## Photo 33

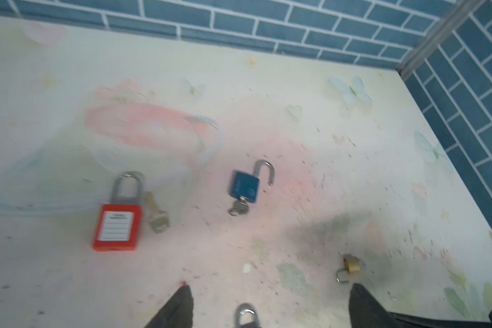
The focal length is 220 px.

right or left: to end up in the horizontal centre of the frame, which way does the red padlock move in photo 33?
Right.
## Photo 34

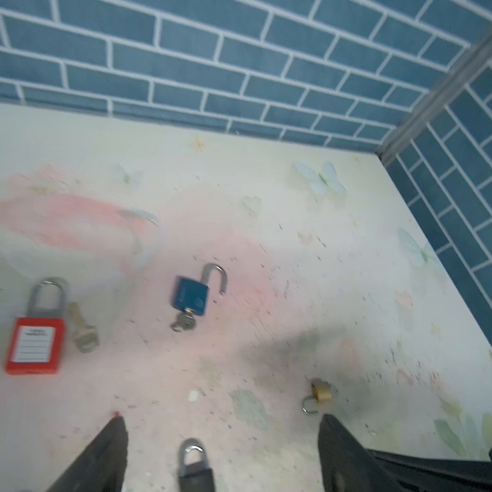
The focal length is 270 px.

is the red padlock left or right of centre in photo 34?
Left.
